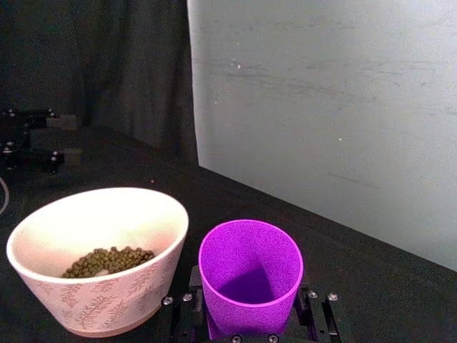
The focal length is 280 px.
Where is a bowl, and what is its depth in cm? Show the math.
Position in the image: (43, 231)
Edge pixels: (45, 306), (169, 196)
Size in pixels = √((169 - 45)² + (306 - 196)²) = 166 px
Real size ≈ 13.1 cm
Distance from the camera = focal length · real size / size in pixels = 280 · 13.1 / 166 = 22.1 cm
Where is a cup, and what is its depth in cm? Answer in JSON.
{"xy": [250, 274], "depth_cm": 16.5}
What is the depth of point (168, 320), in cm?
12.6
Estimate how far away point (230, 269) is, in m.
0.16
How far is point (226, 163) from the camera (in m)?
0.95
